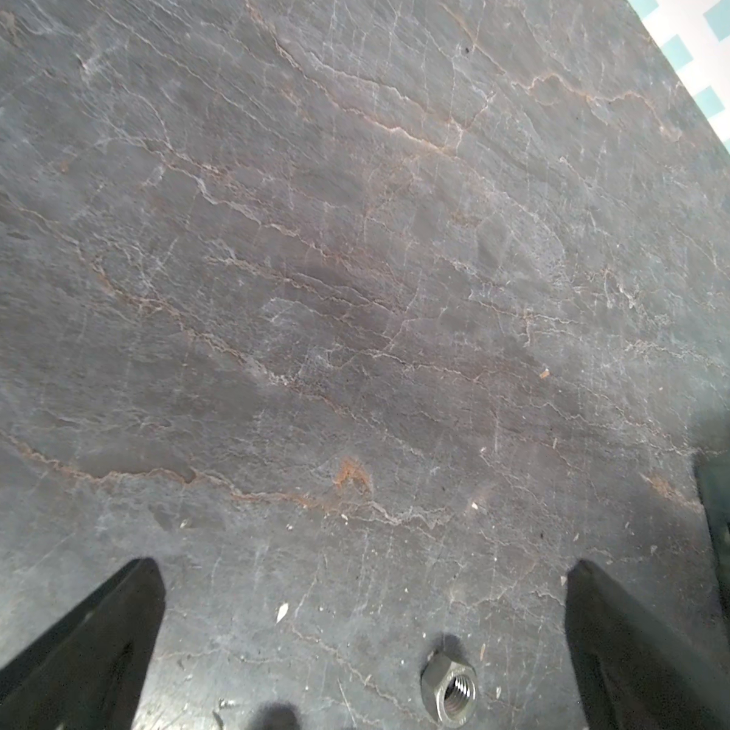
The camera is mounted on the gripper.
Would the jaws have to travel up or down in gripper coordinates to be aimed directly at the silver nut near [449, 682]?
down
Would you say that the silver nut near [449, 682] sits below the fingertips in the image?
yes
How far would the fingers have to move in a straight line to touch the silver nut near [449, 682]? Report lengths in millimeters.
140 mm
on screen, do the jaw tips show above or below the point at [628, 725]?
above
